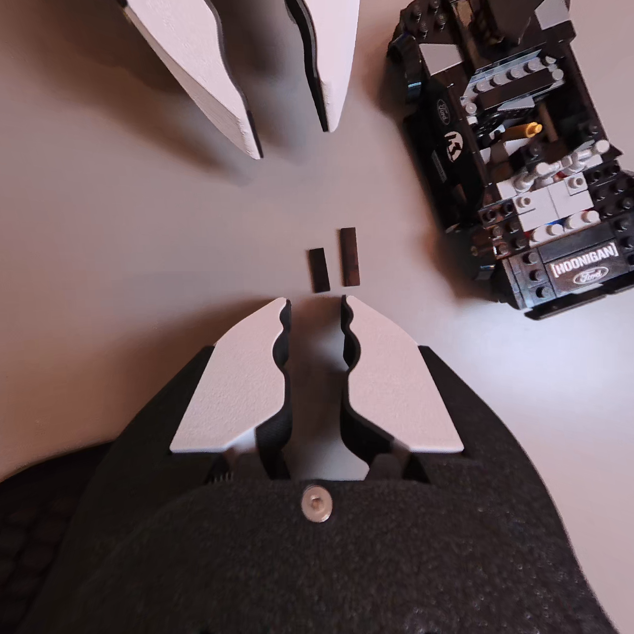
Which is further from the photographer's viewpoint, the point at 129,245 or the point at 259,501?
the point at 129,245

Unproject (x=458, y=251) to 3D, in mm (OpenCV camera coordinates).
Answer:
(78, -36, 145)

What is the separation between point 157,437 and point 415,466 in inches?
2.44

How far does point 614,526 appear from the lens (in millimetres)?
140

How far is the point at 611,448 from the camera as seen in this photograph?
141 mm

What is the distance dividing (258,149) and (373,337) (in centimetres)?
9.6

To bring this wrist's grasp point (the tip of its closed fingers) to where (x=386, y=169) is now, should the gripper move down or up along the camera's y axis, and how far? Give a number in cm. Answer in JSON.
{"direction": "up", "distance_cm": 7.4}

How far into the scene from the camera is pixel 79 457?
0.14m

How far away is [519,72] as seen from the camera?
0.392 feet

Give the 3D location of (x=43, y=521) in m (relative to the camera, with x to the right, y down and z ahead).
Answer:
(-0.138, 0.103, 0.134)

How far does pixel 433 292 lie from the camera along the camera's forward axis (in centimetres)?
14.6

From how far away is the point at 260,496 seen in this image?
0.05 meters

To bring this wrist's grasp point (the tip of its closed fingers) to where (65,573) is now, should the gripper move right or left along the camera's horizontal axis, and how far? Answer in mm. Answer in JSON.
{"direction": "left", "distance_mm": 42}

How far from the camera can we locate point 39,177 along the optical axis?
0.16m

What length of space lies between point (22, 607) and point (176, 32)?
26.3cm

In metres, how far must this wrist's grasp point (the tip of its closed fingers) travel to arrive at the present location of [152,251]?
0.10

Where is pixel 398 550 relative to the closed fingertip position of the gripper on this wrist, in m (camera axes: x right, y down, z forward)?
(0.014, 0.047, -0.101)

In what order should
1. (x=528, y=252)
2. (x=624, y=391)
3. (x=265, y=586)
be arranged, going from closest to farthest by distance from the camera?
1. (x=265, y=586)
2. (x=528, y=252)
3. (x=624, y=391)

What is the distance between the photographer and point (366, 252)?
0.486 feet

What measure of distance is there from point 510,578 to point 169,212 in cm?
18.9

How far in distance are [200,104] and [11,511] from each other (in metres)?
0.21

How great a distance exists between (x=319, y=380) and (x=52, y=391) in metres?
0.16

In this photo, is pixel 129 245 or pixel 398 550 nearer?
pixel 398 550

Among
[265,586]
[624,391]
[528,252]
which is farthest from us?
[624,391]

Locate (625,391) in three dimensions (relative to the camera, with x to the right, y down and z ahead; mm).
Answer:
(163, 39, 141)

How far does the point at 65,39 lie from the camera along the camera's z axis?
15.6 cm

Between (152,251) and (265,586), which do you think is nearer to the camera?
(265,586)
